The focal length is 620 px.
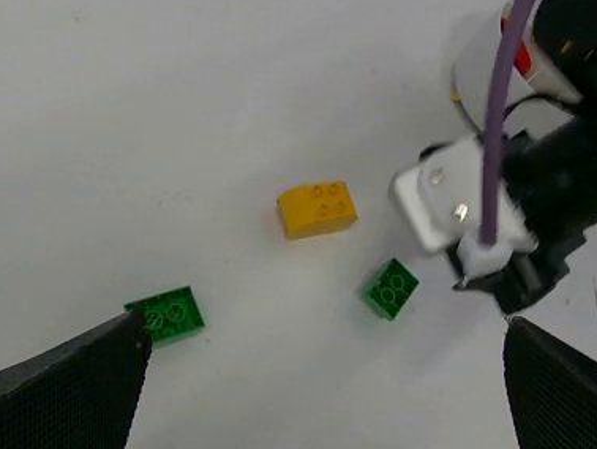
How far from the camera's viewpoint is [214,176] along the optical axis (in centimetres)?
50.5

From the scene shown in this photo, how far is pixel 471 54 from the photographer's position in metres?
0.629

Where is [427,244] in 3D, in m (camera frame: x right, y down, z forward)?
(0.057, 0.009, 0.271)

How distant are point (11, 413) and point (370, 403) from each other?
41.5cm

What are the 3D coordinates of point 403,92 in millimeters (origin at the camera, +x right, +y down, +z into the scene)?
(108, -135, 634)

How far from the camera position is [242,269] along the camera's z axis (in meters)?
0.482

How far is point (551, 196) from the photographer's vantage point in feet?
1.035

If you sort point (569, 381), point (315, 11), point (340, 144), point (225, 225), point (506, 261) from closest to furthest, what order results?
point (569, 381), point (506, 261), point (225, 225), point (340, 144), point (315, 11)

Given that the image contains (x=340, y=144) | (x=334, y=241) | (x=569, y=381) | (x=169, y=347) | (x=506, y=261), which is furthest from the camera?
(x=340, y=144)

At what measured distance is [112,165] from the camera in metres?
0.473

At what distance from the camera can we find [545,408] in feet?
0.368

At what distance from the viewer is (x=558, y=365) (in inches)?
4.17

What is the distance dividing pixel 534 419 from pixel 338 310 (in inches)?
15.14

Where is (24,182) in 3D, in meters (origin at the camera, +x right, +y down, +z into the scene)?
(-0.188, -0.028, 0.442)

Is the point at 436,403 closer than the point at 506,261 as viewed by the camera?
No

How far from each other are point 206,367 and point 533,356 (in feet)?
1.139

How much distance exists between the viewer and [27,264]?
0.421m

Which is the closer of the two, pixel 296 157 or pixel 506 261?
pixel 506 261

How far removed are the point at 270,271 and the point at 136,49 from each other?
213 millimetres

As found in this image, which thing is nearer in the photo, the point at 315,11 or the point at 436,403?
the point at 436,403

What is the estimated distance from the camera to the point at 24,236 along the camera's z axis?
427 mm
